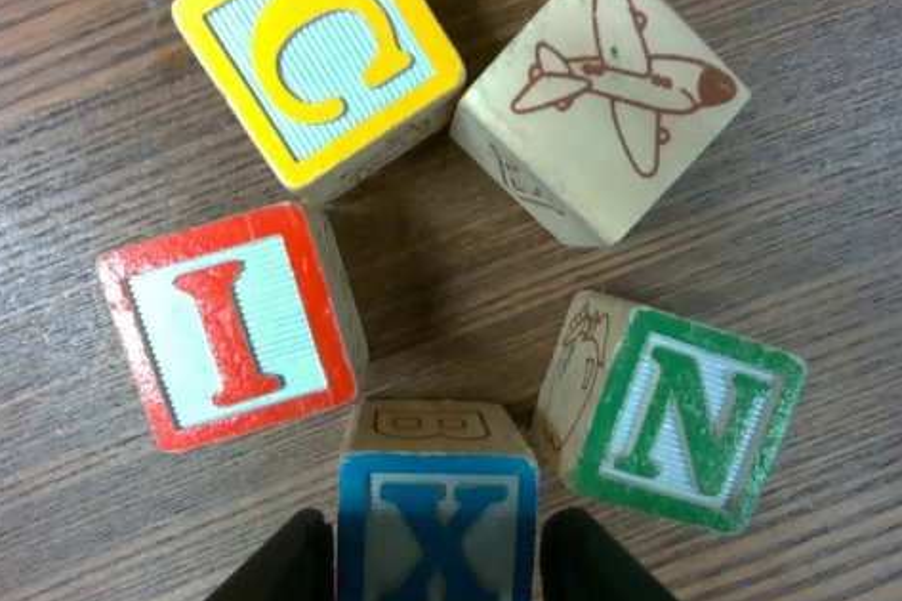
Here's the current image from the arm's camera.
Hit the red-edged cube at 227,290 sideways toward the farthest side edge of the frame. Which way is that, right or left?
right
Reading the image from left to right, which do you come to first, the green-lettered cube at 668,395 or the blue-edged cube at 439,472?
the blue-edged cube
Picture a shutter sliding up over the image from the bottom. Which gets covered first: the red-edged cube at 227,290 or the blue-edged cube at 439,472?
the blue-edged cube
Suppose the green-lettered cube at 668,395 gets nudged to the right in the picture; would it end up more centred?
no
